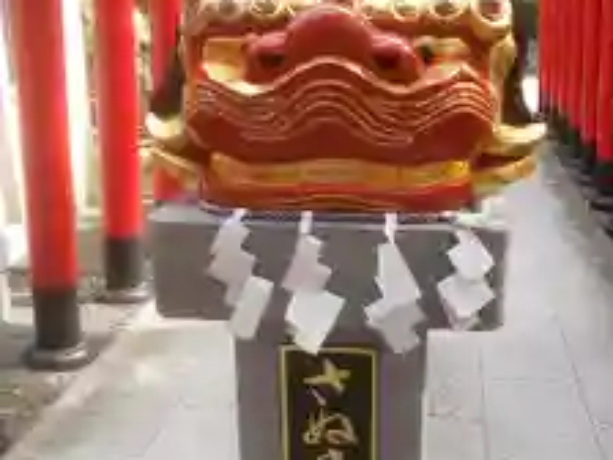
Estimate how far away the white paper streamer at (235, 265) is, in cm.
343.9
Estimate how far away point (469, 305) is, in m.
3.369
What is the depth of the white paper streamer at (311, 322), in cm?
338.1
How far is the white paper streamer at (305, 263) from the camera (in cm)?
337.7
